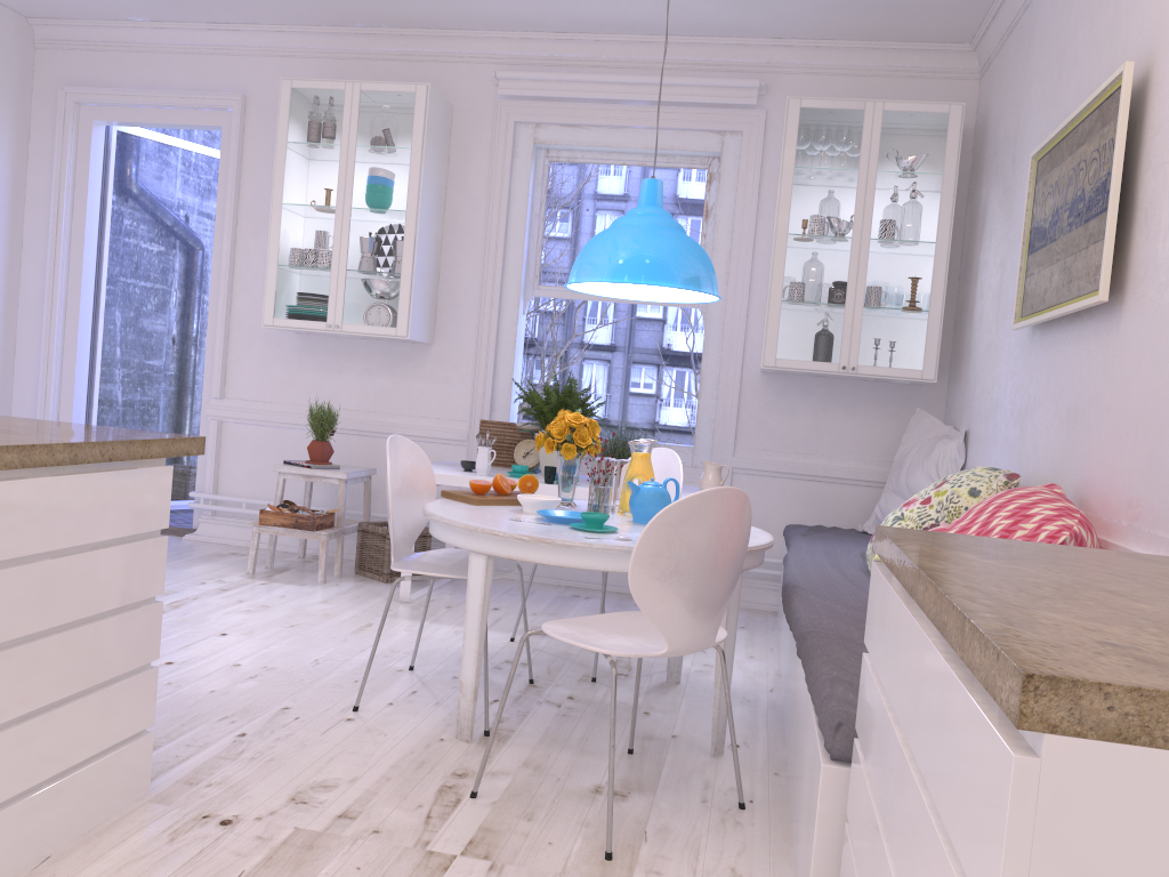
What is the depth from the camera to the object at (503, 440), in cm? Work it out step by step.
Opposite edges: (478, 431), (536, 431)
Actual size across the view ≈ 30.1 cm
Size in the image = 536 - 478 = 58 px
Focal length ≈ 1010 px
Distance = focal length × actual size / size in the image = 1010 × 30.1 / 58 = 524.2 cm
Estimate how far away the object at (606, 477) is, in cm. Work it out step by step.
Opposite edges: (615, 431), (598, 511)
Actual size across the view ≈ 26.8 cm
Size in the image = √((615 - 598)² + (511 - 431)²) = 82 px
Distance = focal length × actual size / size in the image = 1010 × 26.8 / 82 = 330.1 cm
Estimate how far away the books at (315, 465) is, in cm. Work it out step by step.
Opposite edges: (283, 462), (340, 467)
Actual size across the view ≈ 29.4 cm
Size in the image = √((340 - 283)² + (467 - 462)²) = 57 px
Distance = focal length × actual size / size in the image = 1010 × 29.4 / 57 = 520.9 cm
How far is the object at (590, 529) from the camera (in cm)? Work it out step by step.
Opposite edges: (569, 527), (618, 529)
Actual size across the view ≈ 14.5 cm
Size in the image = √((618 - 569)² + (529 - 527)²) = 49 px
Distance = focal length × actual size / size in the image = 1010 × 14.5 / 49 = 298.9 cm
